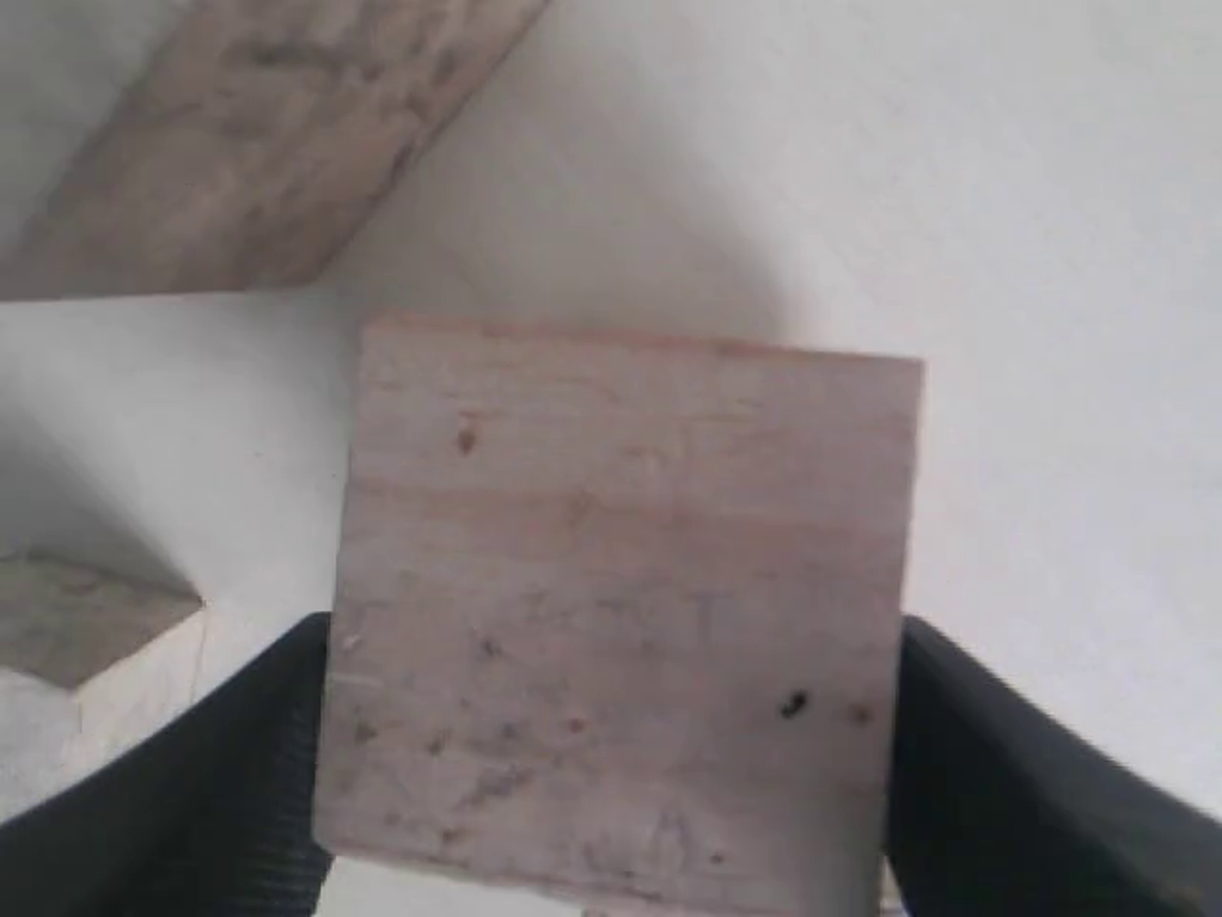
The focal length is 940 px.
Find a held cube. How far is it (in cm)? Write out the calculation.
Pixel: (621, 612)
Edge pixels: (336, 595), (897, 644)
Size in pixels = √((897 - 336)² + (644 - 595)²) = 563 px
Real size ≈ 6.0 cm
Depth = focal length × real size / size in pixels = 940 × 6.0 / 563 = 10.0 cm
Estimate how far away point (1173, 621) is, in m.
0.163
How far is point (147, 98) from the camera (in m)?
0.089
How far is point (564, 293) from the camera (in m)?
0.164
